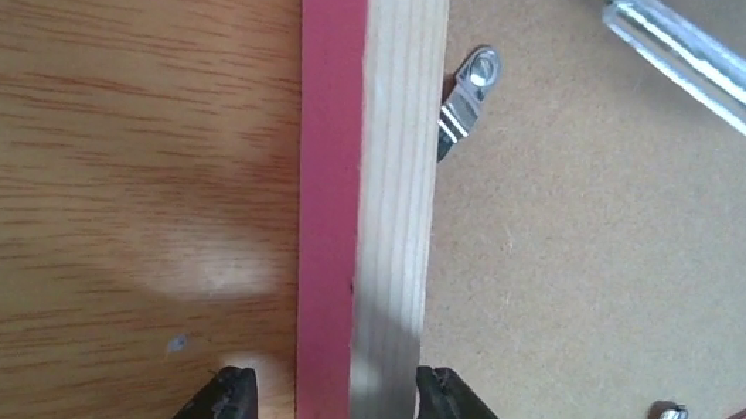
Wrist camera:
You're trying to reach the small metal clip at (477, 74). Move left or right?
=> right
What would it take, sideways and vertically, for the arm to point at the screwdriver at (739, 92)?
=> right 58 millimeters, up 51 millimeters
In the gripper frame, where vertically is the small metal clip at (477, 74) compared with the gripper's line of pointing?
=> up 49 millimeters
